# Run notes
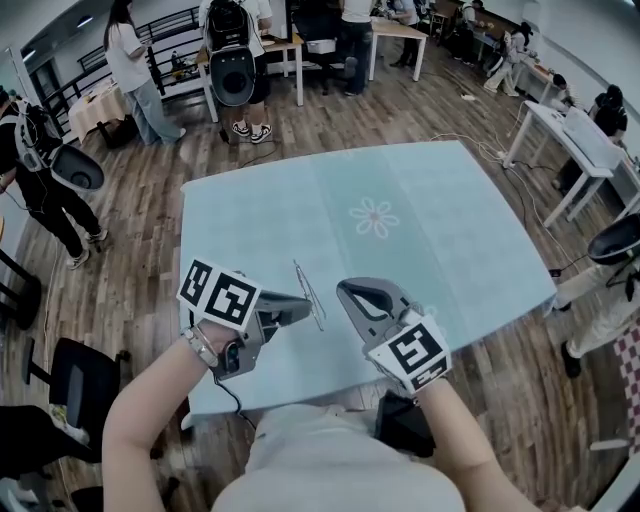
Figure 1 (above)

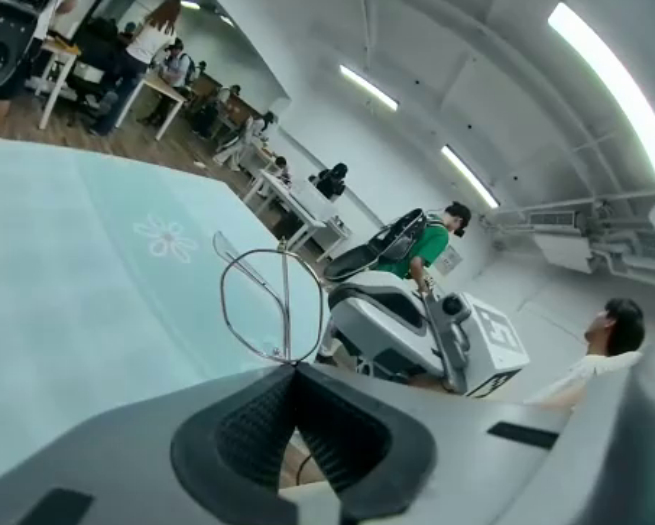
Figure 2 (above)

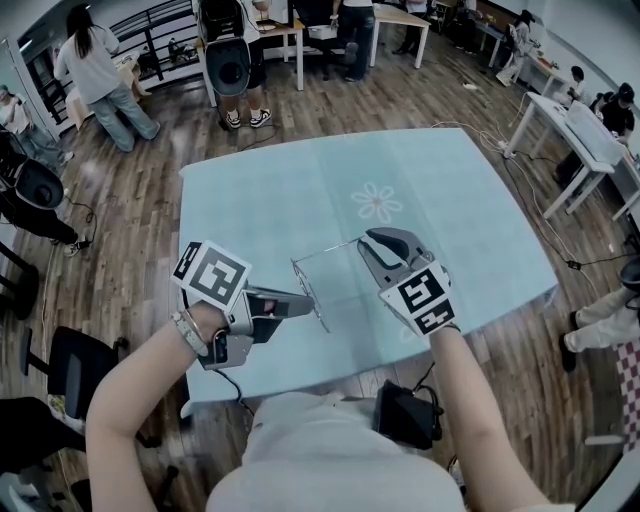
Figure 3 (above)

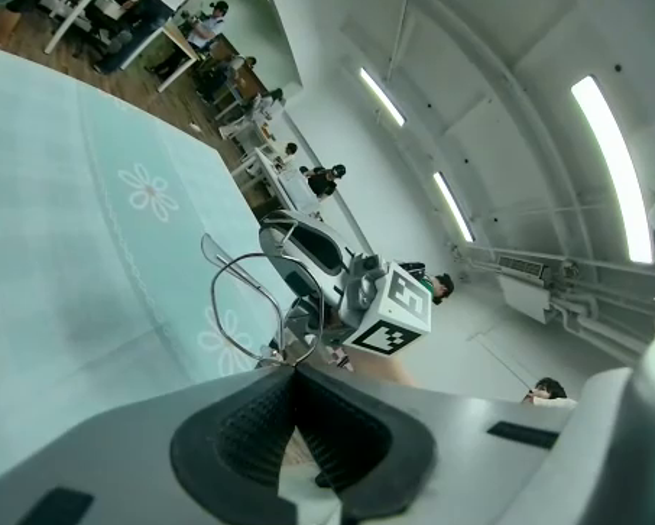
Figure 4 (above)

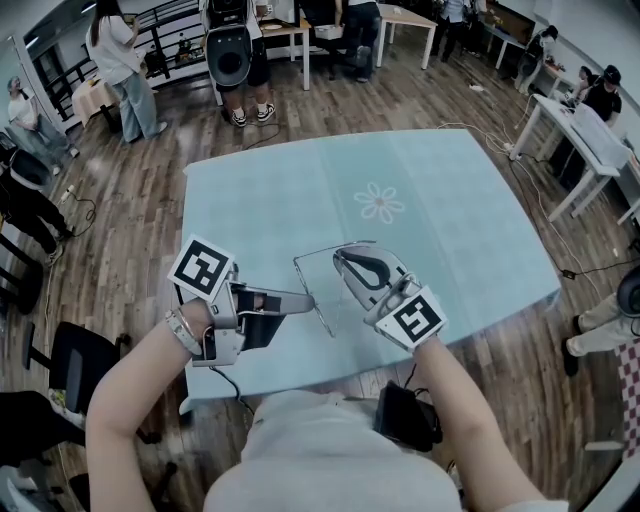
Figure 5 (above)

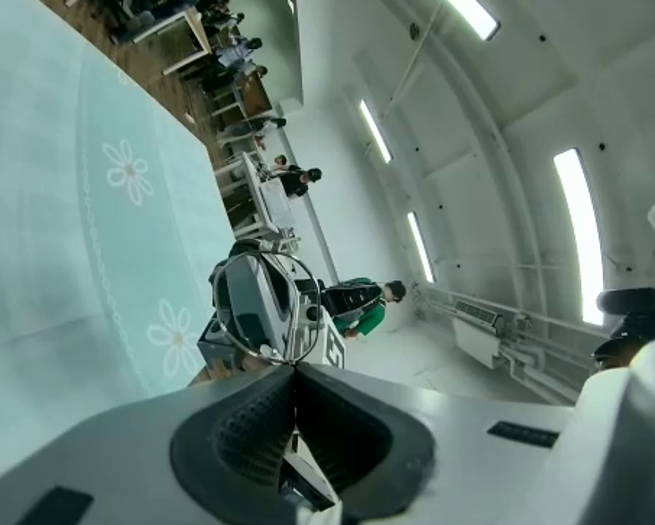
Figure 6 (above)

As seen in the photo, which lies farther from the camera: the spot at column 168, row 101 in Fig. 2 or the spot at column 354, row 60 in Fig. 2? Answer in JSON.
{"value": "spot at column 354, row 60 in Fig. 2"}
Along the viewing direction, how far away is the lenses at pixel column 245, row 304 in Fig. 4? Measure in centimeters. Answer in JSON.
{"value_cm": 49}
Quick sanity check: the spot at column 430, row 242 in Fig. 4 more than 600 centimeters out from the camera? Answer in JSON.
{"value": false}
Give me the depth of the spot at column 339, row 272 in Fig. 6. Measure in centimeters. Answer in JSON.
{"value_cm": 415}
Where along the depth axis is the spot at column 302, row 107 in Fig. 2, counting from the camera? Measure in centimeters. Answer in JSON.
{"value_cm": 389}
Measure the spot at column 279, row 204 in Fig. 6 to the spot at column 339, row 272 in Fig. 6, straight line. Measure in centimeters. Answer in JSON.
{"value_cm": 241}
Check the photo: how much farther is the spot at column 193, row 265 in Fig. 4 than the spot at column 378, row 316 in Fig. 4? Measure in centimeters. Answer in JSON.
{"value_cm": 19}
